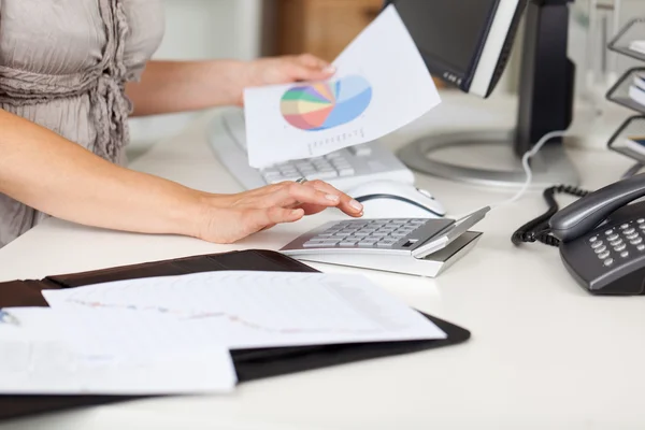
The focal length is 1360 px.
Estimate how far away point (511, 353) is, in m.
1.052
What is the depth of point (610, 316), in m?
1.114
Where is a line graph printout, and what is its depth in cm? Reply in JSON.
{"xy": [262, 306], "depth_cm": 107.1}
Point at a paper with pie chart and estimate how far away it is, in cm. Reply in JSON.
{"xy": [343, 99], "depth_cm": 144.4}
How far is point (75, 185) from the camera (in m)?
1.260
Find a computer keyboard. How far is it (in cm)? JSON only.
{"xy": [312, 169], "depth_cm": 142.7}
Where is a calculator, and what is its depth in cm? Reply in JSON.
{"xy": [389, 243], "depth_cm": 119.3}
